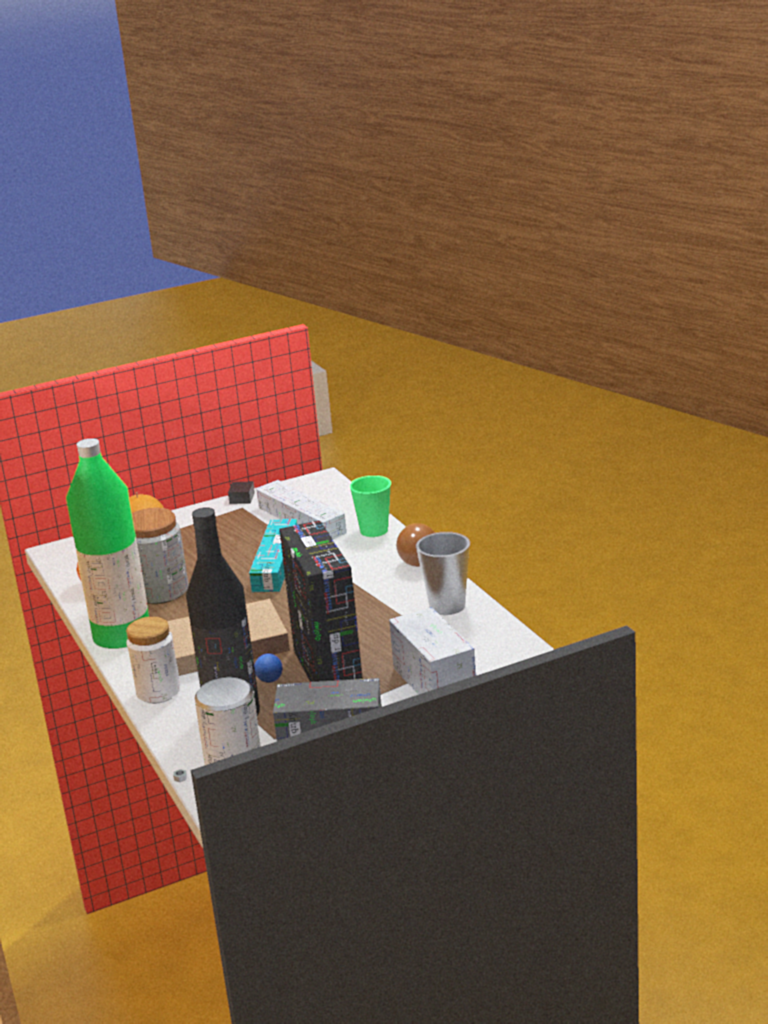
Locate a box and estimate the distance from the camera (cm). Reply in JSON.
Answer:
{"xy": [269, 559], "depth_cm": 237.7}

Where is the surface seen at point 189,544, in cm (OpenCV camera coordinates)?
(-32.4, 5.4, 252.8)

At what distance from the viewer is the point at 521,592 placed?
4.035 metres

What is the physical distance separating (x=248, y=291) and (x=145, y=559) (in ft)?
14.799

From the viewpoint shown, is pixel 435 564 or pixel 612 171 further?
pixel 612 171

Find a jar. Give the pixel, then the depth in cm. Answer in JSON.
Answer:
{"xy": [153, 660], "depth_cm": 205.4}

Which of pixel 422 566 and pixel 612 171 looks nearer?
pixel 422 566

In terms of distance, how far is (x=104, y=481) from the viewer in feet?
7.021

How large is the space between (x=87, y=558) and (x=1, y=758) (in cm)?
150.9

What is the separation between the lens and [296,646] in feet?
7.064

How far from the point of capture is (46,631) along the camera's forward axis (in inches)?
107.64

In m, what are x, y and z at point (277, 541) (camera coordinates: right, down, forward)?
(-0.171, 0.047, 2.432)

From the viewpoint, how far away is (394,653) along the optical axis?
2102 millimetres

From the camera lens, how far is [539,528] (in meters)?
4.368

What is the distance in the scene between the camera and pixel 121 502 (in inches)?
84.82

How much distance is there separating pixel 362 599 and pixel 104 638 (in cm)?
39.0

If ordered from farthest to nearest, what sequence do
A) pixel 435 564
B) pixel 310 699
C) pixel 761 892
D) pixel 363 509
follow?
1. pixel 761 892
2. pixel 363 509
3. pixel 435 564
4. pixel 310 699

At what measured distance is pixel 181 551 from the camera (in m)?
2.342

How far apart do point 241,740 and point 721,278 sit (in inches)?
128.75
